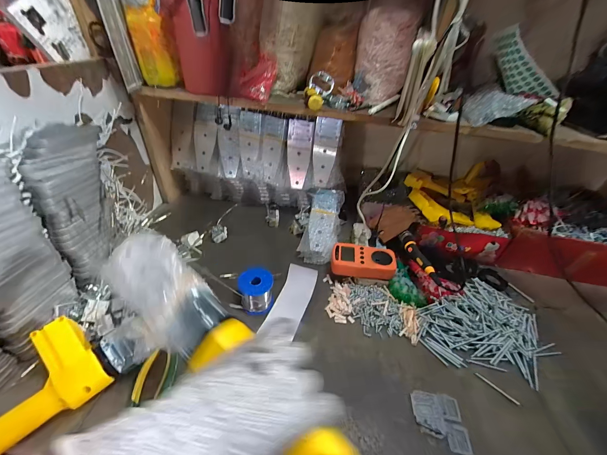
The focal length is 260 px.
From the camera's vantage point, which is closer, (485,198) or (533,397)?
(533,397)

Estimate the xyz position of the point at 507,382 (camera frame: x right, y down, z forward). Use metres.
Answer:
(0.319, 0.243, 0.414)

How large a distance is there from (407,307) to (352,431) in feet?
0.770

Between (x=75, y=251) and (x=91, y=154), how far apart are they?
16.7 cm

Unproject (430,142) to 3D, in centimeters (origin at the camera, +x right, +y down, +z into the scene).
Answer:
(35.3, -23.5, 73.6)

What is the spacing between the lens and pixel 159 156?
26.62 inches

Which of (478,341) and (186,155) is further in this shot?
(186,155)

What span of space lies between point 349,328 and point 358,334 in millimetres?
19

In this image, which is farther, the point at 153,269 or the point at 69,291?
the point at 69,291

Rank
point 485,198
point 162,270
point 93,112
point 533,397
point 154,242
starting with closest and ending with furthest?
point 162,270 → point 154,242 → point 533,397 → point 93,112 → point 485,198

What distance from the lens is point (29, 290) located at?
1.271 feet

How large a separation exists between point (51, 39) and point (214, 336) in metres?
0.589

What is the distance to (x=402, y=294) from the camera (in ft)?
1.695

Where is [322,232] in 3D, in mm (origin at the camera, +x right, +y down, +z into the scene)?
(44, 12, 605)

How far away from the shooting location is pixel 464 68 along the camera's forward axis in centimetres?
58.3

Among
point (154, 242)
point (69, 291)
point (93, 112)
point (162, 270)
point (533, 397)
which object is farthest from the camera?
point (93, 112)

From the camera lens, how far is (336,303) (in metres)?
0.517

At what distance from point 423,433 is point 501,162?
63.7 centimetres

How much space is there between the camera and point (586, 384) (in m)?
0.448

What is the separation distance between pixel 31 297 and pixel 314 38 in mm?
664

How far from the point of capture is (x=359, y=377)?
0.425 meters

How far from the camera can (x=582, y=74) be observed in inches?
22.80

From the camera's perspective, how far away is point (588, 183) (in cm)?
76.7
